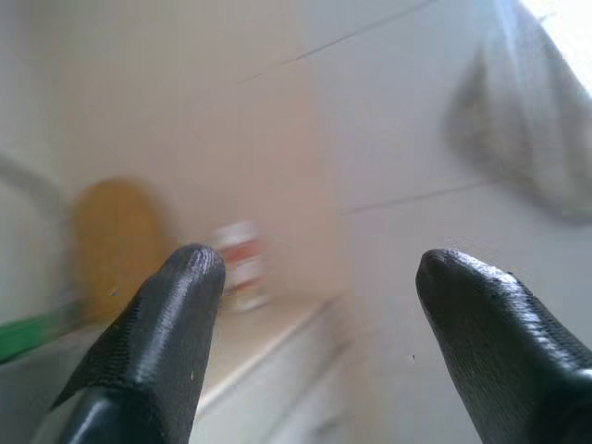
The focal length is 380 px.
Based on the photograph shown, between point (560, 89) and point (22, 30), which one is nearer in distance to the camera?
point (560, 89)

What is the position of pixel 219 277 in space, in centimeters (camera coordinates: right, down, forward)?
(-2.0, 1.4, 9.5)

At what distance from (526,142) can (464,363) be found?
0.45m

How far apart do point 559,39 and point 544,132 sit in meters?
0.11

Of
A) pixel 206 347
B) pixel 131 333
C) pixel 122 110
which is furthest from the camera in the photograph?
pixel 122 110

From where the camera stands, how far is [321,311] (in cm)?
51.2

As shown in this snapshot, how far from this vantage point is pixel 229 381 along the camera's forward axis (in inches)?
16.22

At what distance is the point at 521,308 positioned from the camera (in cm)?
6.5

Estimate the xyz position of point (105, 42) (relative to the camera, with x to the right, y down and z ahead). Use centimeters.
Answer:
(-40.6, -38.1, 79.5)

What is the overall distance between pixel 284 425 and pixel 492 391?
48.7 centimetres

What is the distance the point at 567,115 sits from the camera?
0.43 m

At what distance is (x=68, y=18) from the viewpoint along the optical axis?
2.648 ft

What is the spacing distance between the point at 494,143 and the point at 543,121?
57mm

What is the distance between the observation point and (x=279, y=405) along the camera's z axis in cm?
49.0

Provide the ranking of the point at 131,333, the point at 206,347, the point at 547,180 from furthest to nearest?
1. the point at 547,180
2. the point at 206,347
3. the point at 131,333

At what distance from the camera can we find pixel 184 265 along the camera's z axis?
0.08 metres

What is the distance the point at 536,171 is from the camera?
1.415 ft

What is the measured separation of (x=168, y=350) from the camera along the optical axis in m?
0.06

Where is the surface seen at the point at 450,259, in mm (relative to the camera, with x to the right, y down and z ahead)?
(36, 9, 88)

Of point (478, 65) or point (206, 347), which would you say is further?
point (478, 65)

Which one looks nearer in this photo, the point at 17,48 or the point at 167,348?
the point at 167,348

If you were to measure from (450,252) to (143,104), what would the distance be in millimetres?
803

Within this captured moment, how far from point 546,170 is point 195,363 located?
1.558 feet
